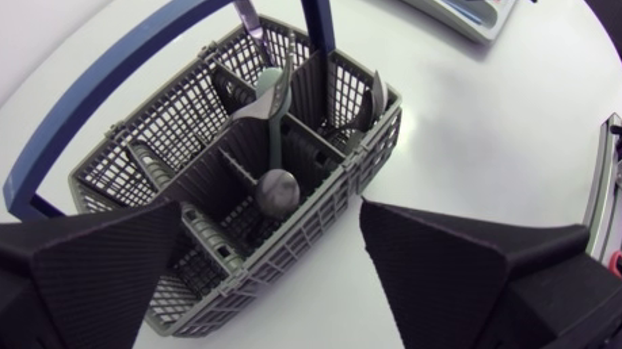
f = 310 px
From where the picture was taken, point (123, 307) is about 2.5 in away.
From the viewpoint of this photo, point (106, 215) is 2.5 in away.
The camera sees point (153, 20) at a depth of 4.0 in.
